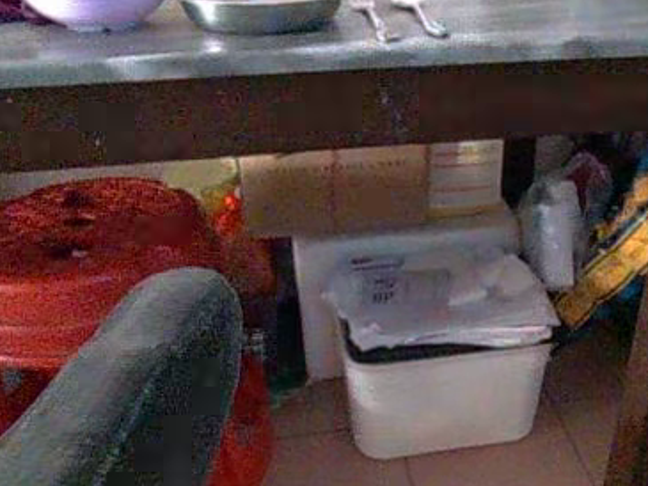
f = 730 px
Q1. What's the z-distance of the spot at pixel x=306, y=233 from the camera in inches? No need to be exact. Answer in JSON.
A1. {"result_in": 46}

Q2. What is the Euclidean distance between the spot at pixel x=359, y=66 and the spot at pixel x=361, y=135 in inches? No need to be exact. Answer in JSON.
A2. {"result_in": 3}

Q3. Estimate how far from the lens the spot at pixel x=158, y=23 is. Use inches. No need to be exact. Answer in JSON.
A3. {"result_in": 26}

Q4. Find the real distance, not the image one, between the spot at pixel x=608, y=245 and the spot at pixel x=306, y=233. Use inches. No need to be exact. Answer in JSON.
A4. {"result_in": 18}

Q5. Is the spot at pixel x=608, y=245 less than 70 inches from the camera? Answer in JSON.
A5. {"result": true}

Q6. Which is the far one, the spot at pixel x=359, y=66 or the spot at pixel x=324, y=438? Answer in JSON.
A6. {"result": "spot at pixel x=324, y=438"}

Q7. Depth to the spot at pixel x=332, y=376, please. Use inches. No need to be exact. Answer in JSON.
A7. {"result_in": 48}

